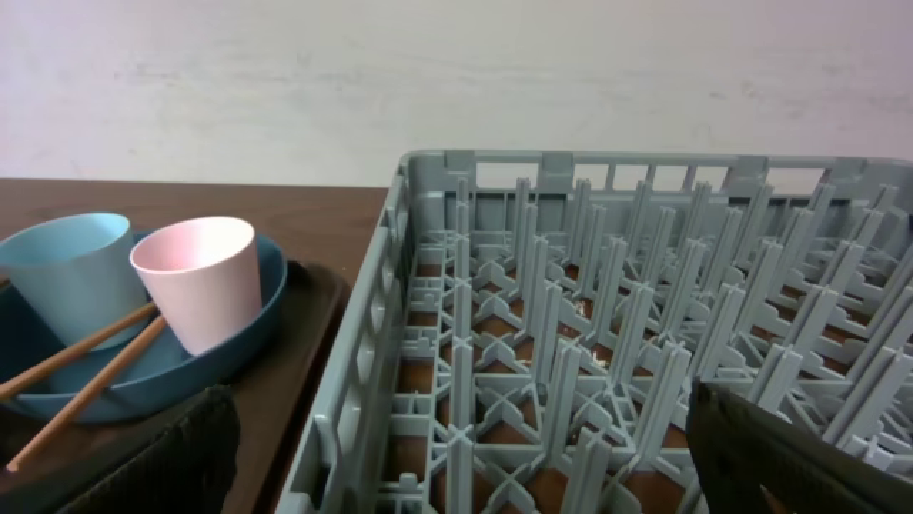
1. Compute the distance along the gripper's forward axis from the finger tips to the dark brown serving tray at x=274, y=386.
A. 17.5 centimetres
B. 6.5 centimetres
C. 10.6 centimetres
A
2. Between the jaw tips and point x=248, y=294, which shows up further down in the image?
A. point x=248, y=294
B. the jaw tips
B
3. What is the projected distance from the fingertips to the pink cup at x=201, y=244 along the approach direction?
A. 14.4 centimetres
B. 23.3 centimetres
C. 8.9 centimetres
B
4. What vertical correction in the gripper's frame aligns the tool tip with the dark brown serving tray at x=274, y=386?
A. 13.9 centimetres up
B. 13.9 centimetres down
B
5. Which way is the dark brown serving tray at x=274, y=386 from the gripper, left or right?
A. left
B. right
A
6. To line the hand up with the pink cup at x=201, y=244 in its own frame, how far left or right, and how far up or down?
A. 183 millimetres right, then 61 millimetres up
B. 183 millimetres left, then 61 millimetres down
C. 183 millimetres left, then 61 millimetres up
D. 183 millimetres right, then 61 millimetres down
B
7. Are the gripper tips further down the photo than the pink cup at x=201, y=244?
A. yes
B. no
A
